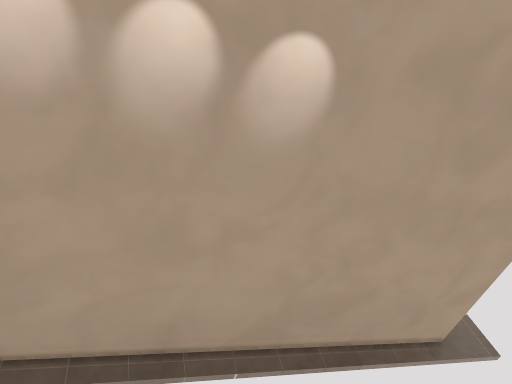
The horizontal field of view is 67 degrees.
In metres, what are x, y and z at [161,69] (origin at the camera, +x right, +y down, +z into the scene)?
(-0.314, -0.408, 1.283)

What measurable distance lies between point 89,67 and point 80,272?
36.38 inches

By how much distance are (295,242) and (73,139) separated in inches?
43.50

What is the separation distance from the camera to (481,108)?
171.3cm

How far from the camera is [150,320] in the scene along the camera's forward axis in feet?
6.571

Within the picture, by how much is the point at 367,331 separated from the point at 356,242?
2.978 feet

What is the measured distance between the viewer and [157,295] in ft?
6.256

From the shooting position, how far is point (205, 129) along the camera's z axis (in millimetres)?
1448

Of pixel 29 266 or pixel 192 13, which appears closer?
pixel 192 13

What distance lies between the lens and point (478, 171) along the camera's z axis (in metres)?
1.947

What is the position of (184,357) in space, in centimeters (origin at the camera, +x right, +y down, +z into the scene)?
(-41.1, 95.1, 221.4)

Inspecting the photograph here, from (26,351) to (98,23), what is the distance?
5.386 ft

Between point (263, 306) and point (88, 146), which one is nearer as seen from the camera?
point (88, 146)

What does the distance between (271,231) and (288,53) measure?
83.3 cm

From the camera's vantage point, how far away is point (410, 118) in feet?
5.413

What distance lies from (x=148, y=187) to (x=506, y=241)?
2169 millimetres

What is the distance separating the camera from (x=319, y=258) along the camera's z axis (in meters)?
2.041

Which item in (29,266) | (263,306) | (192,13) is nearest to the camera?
(192,13)

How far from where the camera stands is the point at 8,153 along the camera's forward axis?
132.2 centimetres

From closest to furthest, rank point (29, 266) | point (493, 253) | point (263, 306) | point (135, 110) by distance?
point (135, 110), point (29, 266), point (263, 306), point (493, 253)

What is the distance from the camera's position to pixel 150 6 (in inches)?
45.96

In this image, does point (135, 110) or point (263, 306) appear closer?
point (135, 110)

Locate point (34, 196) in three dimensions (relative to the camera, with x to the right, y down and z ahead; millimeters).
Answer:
(-826, 17, 1438)
